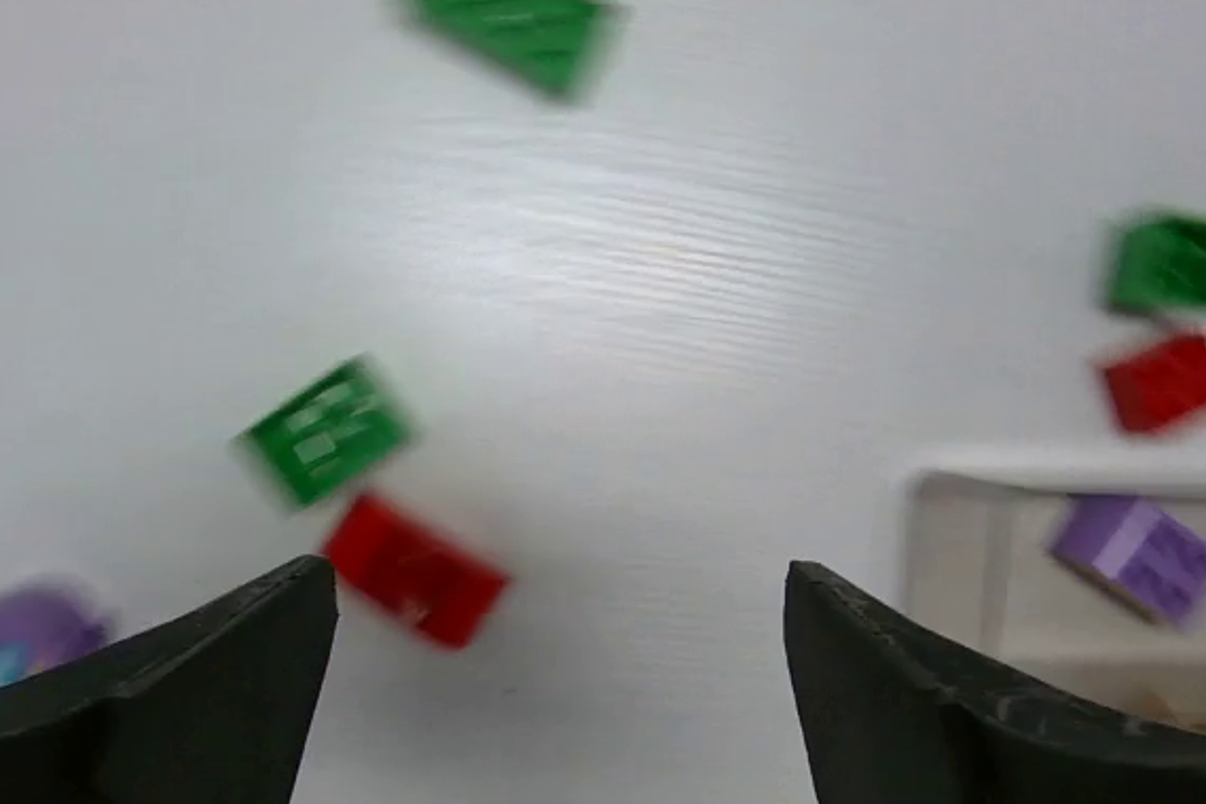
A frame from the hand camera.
Question: What gripper opening do I need for the green brick near (339, 424)? Tell me briefly.
Answer: I'd say 3.2 centimetres.

Question: Quick one: depth of the purple brick near (1120, 540)? Tell me briefly.
Answer: Around 30.6 centimetres.

Question: What is the real-world size of the green brick near (339, 424) at its longest? Tell me briefly.
Answer: It's about 4.8 centimetres long.

Question: Depth of the green brick near (339, 424) from the viewer? Tell me briefly.
Answer: 27.7 centimetres, roughly.

